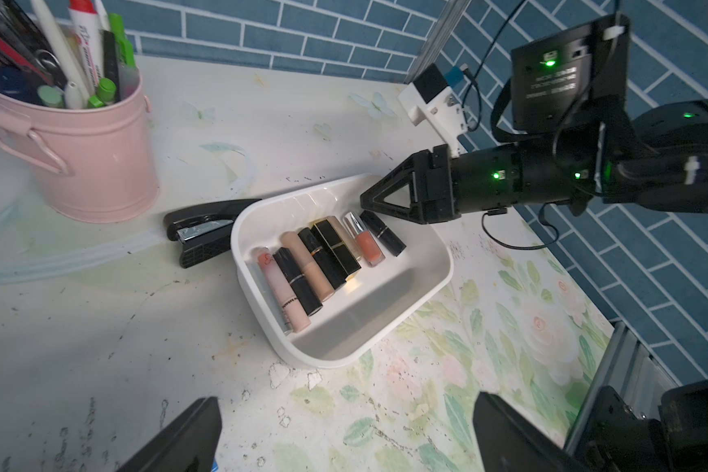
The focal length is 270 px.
Along the approach vector, what's the offset from the TCP to the pink pen cup? Use centimetres.

14

What direction, left or right, puts the gripper in line with the pink pen cup?

left

